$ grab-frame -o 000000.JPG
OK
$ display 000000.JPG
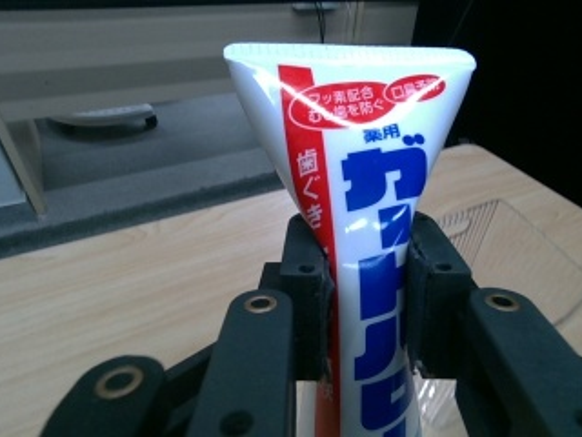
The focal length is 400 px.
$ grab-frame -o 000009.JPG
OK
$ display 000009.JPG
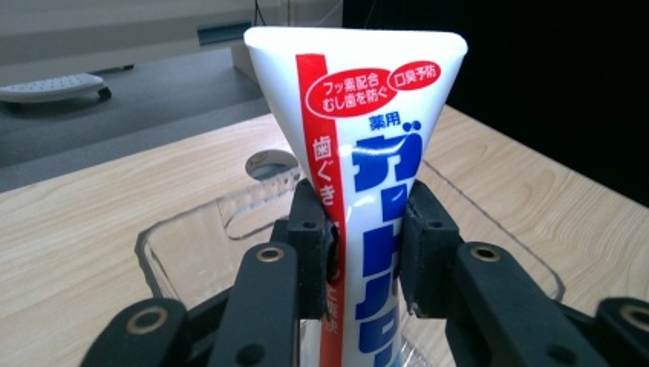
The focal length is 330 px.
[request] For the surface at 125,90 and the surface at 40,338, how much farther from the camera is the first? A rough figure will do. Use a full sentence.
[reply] With the surface at 40,338 set to zero depth, the surface at 125,90 sits at 141 cm.
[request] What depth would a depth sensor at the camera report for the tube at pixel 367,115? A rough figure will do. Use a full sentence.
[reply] The tube at pixel 367,115 sits 8 cm from the camera.
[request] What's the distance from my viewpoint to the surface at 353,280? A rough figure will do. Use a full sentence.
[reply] In camera coordinates, the surface at 353,280 has a depth of 9 cm.
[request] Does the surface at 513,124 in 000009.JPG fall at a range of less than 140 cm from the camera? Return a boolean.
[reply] true
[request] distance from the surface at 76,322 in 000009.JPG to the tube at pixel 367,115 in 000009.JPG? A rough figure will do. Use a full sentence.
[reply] A straight line from the surface at 76,322 in 000009.JPG to the tube at pixel 367,115 in 000009.JPG would be 22 cm long.
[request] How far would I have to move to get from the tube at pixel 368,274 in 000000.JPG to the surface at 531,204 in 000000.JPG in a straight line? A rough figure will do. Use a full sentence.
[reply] The Euclidean distance from the tube at pixel 368,274 in 000000.JPG to the surface at 531,204 in 000000.JPG measures 49 cm.
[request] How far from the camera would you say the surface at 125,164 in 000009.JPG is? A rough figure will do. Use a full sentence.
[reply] The distance between the camera and the surface at 125,164 in 000009.JPG comes out to 30 cm.
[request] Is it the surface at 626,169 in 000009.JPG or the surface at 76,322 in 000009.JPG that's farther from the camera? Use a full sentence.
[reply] When the surface at 626,169 in 000009.JPG and the surface at 76,322 in 000009.JPG are compared by camera distance, the farther is the surface at 626,169 in 000009.JPG.
